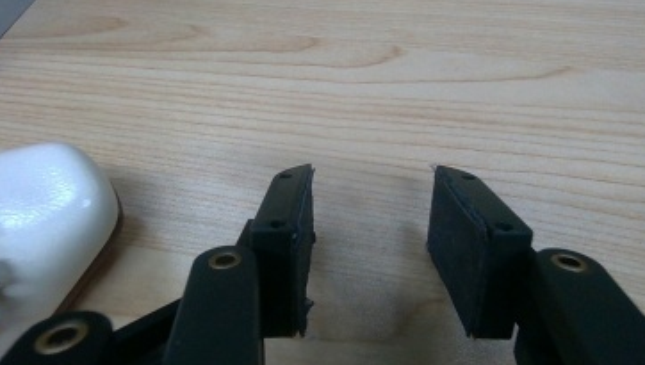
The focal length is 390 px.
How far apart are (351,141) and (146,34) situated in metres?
0.100

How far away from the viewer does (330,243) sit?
11.3 cm

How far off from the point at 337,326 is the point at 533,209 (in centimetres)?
6.9

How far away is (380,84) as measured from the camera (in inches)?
5.65

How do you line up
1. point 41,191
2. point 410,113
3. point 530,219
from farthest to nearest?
point 410,113 → point 530,219 → point 41,191

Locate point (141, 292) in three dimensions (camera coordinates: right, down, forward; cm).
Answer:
(-4.9, 3.0, 10.7)

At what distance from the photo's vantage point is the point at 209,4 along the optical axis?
17.1 centimetres

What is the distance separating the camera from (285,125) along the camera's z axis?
135 millimetres

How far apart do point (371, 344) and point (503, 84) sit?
10.5cm

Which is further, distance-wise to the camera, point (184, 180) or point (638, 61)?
point (638, 61)

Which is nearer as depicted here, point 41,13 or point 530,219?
point 530,219

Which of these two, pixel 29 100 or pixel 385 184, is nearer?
pixel 385 184

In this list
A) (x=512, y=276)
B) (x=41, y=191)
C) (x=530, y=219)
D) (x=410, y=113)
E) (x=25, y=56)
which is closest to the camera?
(x=512, y=276)

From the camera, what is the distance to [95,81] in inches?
5.88

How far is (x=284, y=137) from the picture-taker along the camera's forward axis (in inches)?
5.21

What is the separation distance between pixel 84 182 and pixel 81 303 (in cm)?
3.6

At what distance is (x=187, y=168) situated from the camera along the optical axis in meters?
0.128

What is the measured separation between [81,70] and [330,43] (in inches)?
3.86

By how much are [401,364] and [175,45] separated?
0.468 feet

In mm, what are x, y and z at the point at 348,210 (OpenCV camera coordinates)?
(8, 9, 118)

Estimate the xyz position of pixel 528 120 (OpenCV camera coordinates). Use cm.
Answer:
(7.2, -2.2, 13.3)

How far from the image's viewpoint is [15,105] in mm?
144

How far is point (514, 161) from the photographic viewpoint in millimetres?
124
